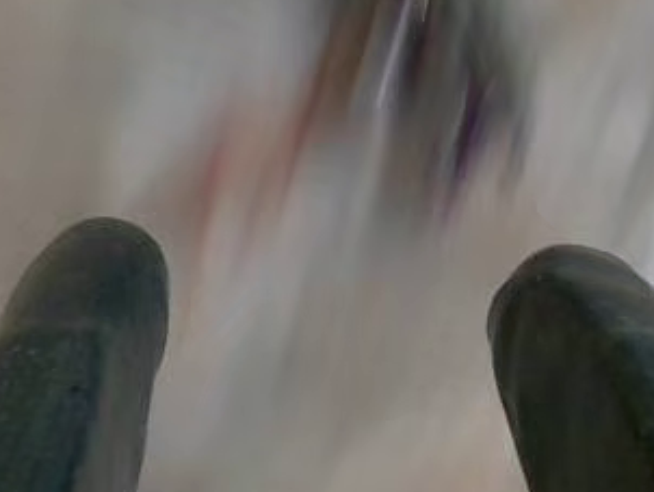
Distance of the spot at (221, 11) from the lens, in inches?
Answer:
approximately 5.2in
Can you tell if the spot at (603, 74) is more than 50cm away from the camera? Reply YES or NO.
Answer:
NO
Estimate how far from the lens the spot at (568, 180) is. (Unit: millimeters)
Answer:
approximately 234mm
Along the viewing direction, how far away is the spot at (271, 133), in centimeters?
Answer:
approximately 14.9cm
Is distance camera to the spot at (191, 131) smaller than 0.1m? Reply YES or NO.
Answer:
NO
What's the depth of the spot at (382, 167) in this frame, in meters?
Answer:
approximately 0.174m
